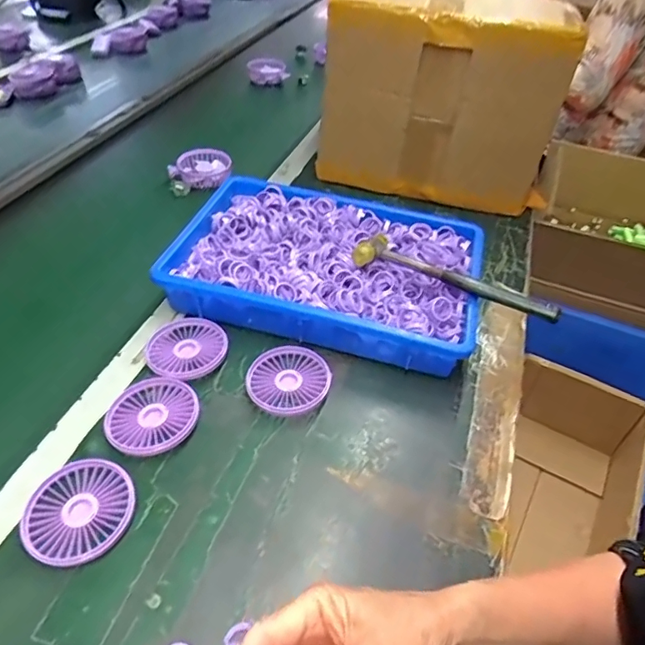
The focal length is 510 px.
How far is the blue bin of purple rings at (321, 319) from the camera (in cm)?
64.2
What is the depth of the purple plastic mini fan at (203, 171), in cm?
87.5
